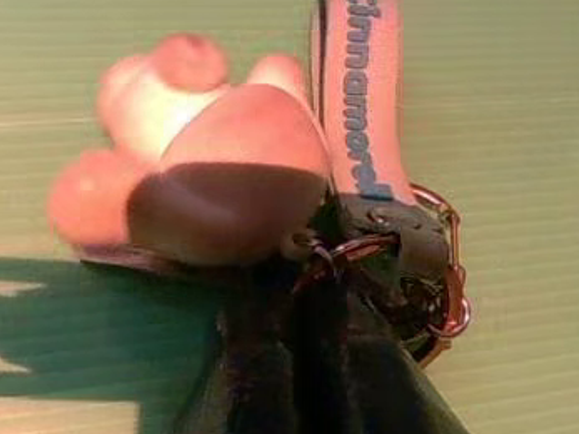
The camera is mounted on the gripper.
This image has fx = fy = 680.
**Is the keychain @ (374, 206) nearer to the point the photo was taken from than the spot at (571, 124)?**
Yes

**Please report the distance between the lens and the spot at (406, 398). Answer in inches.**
2.7 inches

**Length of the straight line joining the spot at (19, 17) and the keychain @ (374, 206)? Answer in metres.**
0.071 metres

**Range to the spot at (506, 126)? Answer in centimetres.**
13.5 centimetres

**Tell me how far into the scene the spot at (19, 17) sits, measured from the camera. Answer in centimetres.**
12.1 centimetres

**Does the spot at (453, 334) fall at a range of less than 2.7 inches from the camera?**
No

